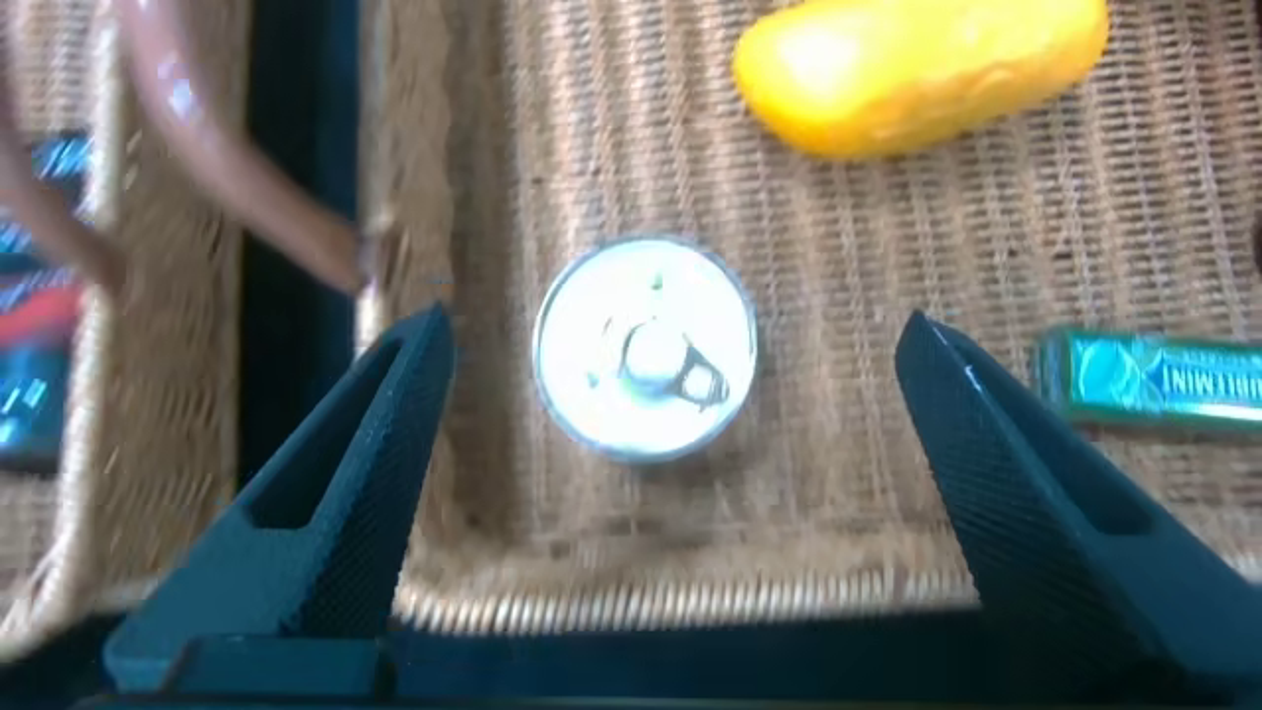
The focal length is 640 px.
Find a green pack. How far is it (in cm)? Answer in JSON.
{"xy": [1164, 375], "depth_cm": 20.5}
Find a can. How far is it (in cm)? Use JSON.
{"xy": [647, 354], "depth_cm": 19.0}
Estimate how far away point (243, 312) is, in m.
0.235
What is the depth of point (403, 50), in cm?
18.8
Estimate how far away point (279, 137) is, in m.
0.242
